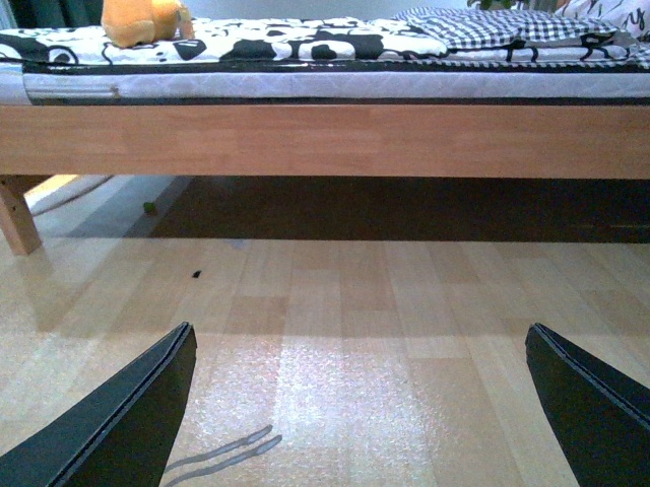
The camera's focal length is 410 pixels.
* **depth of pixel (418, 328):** 90.9 centimetres.
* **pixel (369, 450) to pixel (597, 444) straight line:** 63.8 centimetres.
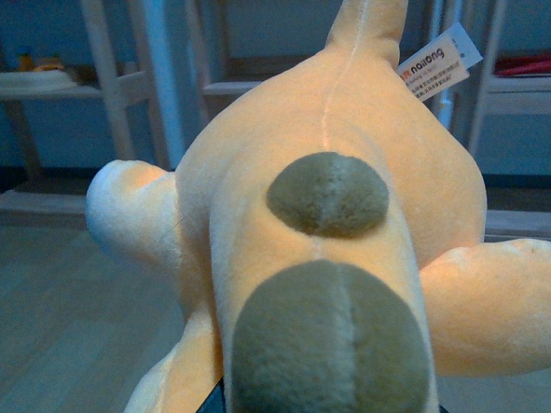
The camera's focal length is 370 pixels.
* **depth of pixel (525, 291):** 10.4 centimetres.
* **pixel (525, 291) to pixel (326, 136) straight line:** 7.2 centimetres.
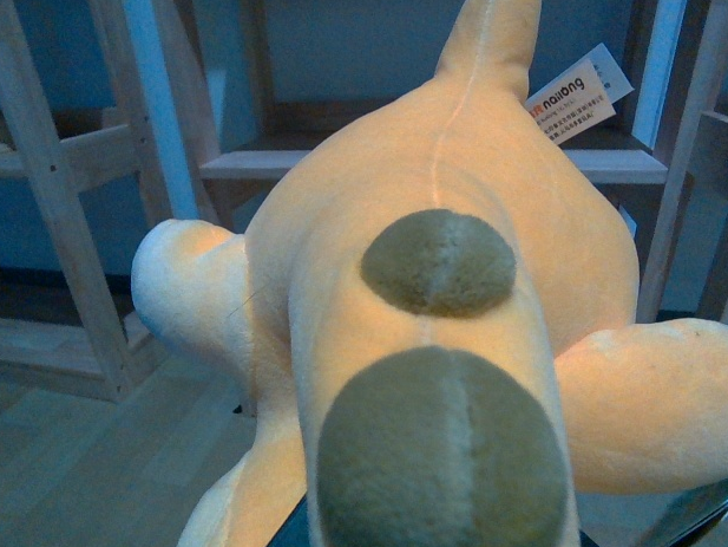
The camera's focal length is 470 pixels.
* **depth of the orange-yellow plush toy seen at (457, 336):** 6.3 centimetres.
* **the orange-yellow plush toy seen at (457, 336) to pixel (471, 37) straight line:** 13.1 centimetres.
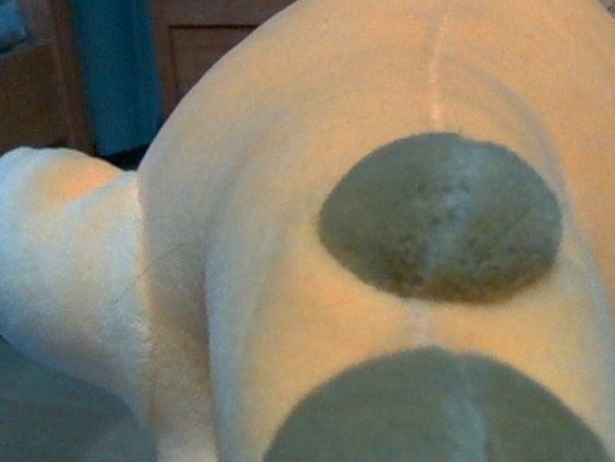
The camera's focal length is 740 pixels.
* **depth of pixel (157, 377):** 12.3 centimetres.
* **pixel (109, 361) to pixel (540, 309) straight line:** 8.7 centimetres.
